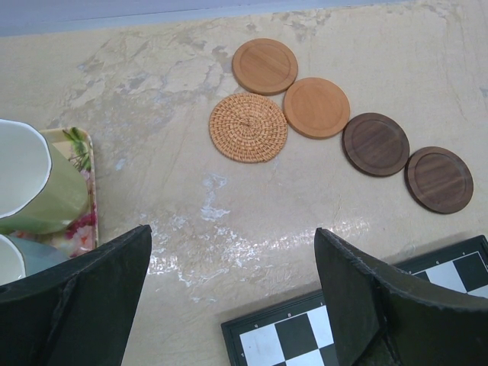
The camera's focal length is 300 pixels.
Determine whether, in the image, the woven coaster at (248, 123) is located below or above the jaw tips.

above

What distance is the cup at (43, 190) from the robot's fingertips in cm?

16.9 cm

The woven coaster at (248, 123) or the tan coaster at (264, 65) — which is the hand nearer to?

the woven coaster

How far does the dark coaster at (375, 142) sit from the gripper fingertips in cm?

30.2 cm

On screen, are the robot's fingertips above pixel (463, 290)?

yes

